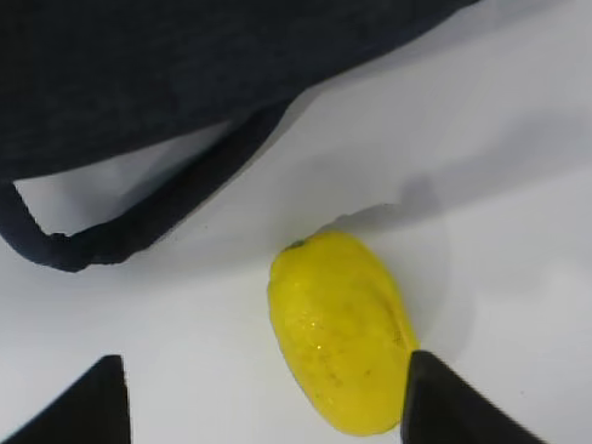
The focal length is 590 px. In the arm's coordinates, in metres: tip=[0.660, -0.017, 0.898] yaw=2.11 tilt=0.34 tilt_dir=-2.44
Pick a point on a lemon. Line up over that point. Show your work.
Lemon: at (341, 334)
Spot straight below the gripper: (271, 323)
Gap right in the image ≈ 0.022 m
Gap up in the image ≈ -0.002 m
Image right, in the arm's axes = (cos(yaw), sin(yaw)) = (cos(2.11), sin(2.11)) = (-0.513, 0.858)
Image up, in the arm's axes = (-sin(yaw), cos(yaw)) = (-0.858, -0.513)
Move = gap right * image right + gap up * image up = 0.022 * (-0.513, 0.858) + (-0.002) * (-0.858, -0.513) = (-0.010, 0.020) m
Goal = tip + move = (0.660, -0.017) + (-0.010, 0.020) = (0.650, 0.003) m
Distance to move = sqrt((-0.010)^2 + 0.020^2) = 0.022 m
Lined up before the move (within 0.02 m)? 0.022 >= 0.02, so no
